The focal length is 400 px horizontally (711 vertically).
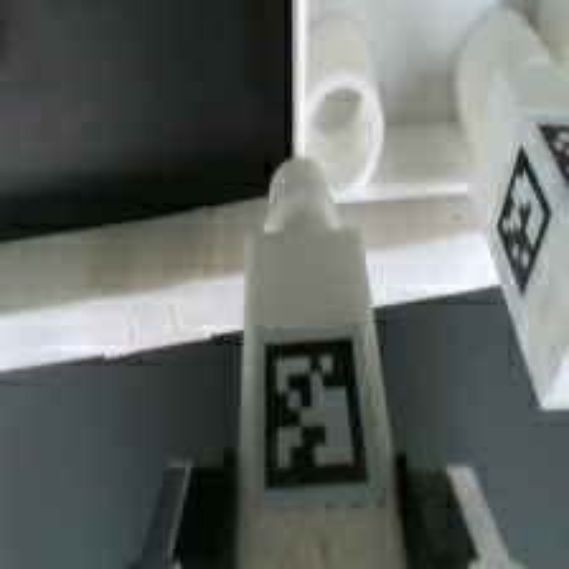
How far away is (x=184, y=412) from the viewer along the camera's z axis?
258mm

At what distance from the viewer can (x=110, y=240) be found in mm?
191

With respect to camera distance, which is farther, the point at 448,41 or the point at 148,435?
the point at 148,435

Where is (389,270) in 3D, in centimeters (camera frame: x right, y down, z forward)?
(4.5, -0.2, 17.6)

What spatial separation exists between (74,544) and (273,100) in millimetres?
266

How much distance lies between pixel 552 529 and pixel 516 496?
2.30 inches

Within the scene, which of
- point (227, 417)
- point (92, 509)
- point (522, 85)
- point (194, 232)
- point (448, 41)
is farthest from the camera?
point (92, 509)

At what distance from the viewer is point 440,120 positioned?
0.180 metres

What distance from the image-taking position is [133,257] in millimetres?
185

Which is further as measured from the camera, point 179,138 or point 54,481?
point 54,481

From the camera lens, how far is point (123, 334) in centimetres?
18.3

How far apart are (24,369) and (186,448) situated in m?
0.100

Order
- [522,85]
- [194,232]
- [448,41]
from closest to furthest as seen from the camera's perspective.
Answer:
[522,85] < [448,41] < [194,232]

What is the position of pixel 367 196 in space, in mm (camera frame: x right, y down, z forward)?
(33, -19, 166)

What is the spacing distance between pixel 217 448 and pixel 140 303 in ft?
0.381

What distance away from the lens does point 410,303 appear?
0.229 m

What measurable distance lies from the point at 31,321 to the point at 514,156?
0.197 m

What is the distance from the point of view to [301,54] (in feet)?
0.467

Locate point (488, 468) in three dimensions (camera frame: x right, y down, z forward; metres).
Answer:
(0.150, 0.080, 0.302)

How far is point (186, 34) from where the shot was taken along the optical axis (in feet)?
0.534

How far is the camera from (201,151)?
0.184 m

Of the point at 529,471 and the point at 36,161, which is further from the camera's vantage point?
the point at 529,471

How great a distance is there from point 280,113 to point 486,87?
0.083 metres
